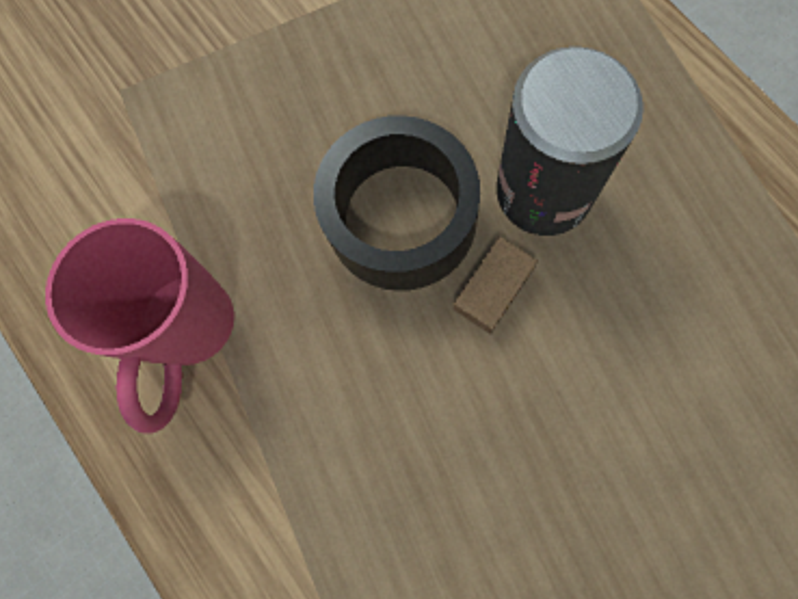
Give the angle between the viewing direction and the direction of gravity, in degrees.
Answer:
About 13 deg
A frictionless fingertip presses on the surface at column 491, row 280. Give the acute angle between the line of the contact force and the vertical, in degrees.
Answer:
About 0 deg
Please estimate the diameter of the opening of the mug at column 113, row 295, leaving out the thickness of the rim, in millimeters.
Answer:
About 65 mm
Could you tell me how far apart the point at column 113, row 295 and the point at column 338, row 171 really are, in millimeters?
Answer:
About 151 mm
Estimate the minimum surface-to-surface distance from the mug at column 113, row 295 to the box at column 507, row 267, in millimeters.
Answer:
About 140 mm
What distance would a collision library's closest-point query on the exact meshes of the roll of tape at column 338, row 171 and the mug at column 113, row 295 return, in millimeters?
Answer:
About 70 mm
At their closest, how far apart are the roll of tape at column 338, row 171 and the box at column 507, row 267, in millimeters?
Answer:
About 13 mm
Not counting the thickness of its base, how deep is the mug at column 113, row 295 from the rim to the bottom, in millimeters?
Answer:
About 89 mm
